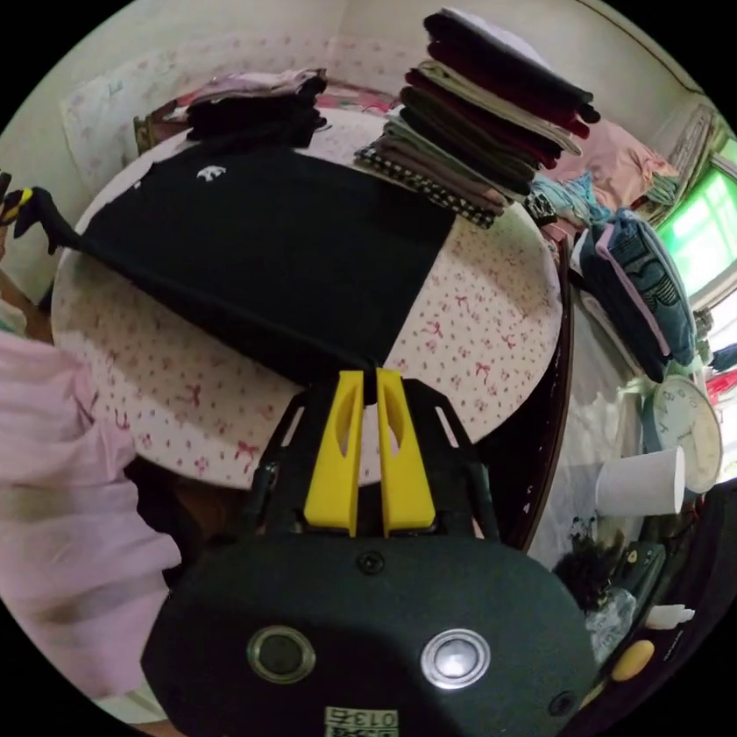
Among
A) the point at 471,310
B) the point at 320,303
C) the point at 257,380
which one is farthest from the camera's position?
the point at 471,310

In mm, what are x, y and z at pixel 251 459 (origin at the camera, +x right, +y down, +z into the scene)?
(-146, 112, 270)

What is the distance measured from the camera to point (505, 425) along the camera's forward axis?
1.243ft

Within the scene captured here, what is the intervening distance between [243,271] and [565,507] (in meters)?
0.67

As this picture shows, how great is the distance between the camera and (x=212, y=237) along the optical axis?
1.205 ft

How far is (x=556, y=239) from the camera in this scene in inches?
34.70

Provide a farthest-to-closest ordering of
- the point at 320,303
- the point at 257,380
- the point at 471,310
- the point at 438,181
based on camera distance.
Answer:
the point at 438,181 → the point at 471,310 → the point at 320,303 → the point at 257,380

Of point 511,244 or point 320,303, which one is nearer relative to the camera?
point 320,303

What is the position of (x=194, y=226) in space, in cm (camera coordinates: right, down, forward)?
(-34.6, -28.5, 36.9)

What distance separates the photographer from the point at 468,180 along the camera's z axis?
1.636ft

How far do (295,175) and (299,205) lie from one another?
0.14 metres

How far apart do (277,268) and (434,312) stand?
276 millimetres

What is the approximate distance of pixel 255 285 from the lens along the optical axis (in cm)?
34.9

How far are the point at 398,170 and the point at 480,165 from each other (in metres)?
0.22

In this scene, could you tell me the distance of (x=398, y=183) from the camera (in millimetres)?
568

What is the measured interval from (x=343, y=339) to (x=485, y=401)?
24.7 centimetres

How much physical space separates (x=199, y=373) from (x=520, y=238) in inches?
34.61

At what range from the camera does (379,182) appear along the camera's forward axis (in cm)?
53.3

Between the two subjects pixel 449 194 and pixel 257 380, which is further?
pixel 449 194

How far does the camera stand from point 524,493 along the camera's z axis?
0.34 m

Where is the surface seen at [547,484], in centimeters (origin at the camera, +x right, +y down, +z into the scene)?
(29.3, 18.7, 31.1)

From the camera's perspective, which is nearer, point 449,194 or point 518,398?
point 518,398

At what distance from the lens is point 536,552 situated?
258mm
